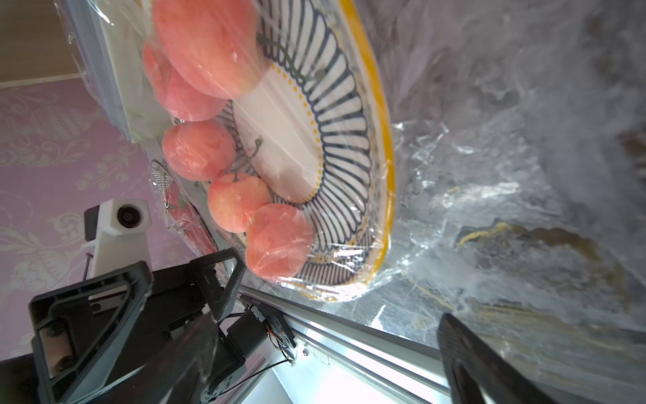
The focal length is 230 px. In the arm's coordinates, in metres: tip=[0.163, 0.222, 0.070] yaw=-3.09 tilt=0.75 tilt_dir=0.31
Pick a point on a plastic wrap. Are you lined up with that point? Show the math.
Plastic wrap: at (489, 209)
Where the gripper would land if it went straight down: (396, 241)
Error right in the image ≈ 0.032 m
Error up in the image ≈ 0.039 m
Image right, in the arm's axes = (cos(yaw), sin(yaw)) = (cos(-3.09), sin(-3.09)) = (-0.999, -0.052)
Image up, in the arm's axes = (-sin(yaw), cos(yaw)) = (0.052, -0.999)
Move = error right × image right + error up × image up = 0.032 × (-0.999, -0.052) + 0.039 × (0.052, -0.999) = (-0.030, -0.041) m
New position = tip + move = (0.163, 0.222) + (-0.030, -0.041) = (0.133, 0.181) m
Length of the move = √((-0.030)² + (-0.041)²) = 0.051 m
Lined up (within 0.02 m)? 0.051 ≥ 0.02, so no
